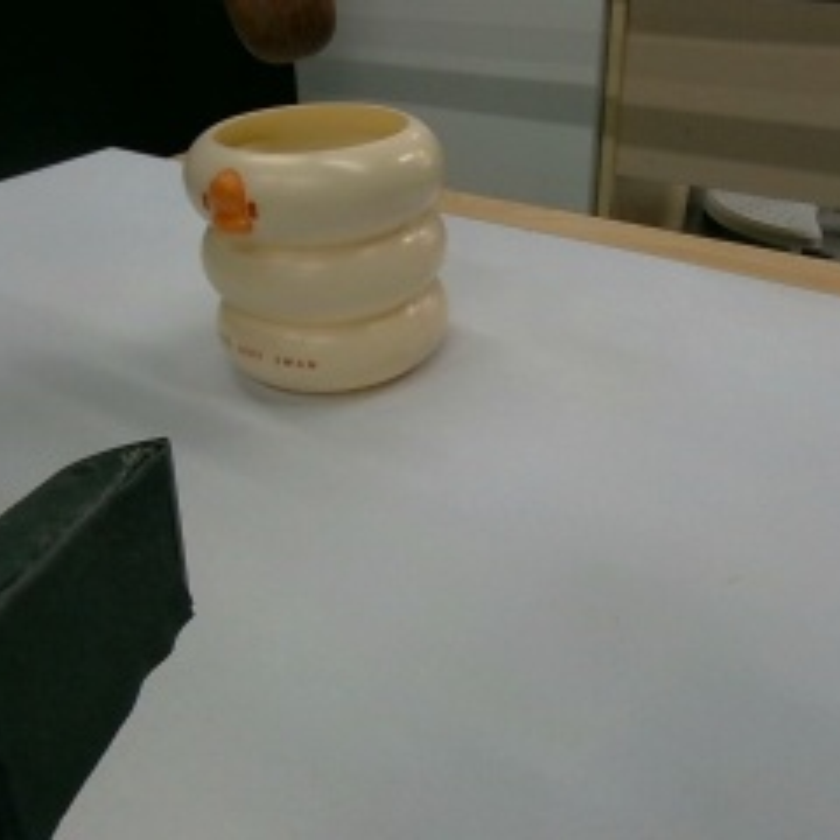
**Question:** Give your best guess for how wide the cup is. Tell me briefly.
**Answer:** The cup has a width of 9.4 cm.

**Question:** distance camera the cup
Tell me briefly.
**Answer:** The depth of the cup is 28.5 cm.

